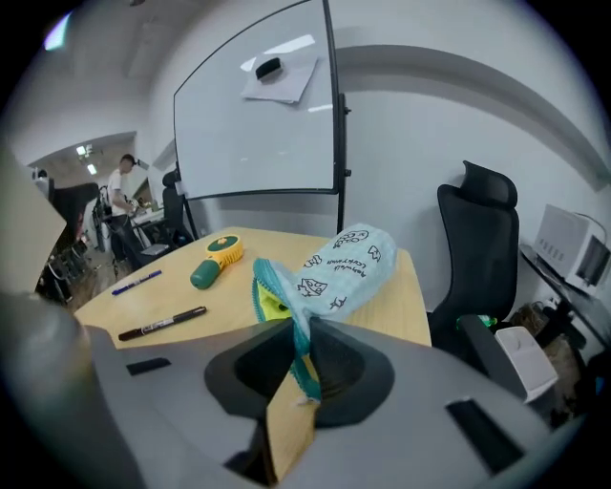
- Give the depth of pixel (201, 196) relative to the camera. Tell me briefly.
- The distance between the lens and pixel (201, 196) is 79.8 centimeters.
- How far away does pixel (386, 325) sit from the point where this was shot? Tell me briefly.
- From the lens, pixel (386, 325) is about 13.7 centimeters away.
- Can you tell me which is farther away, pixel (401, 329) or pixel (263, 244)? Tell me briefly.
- Of pixel (401, 329) and pixel (263, 244), the camera is farther from pixel (263, 244).
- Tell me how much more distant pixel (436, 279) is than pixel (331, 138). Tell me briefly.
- From the viewpoint, pixel (436, 279) is farther than pixel (331, 138) by approximately 29.1 centimeters.
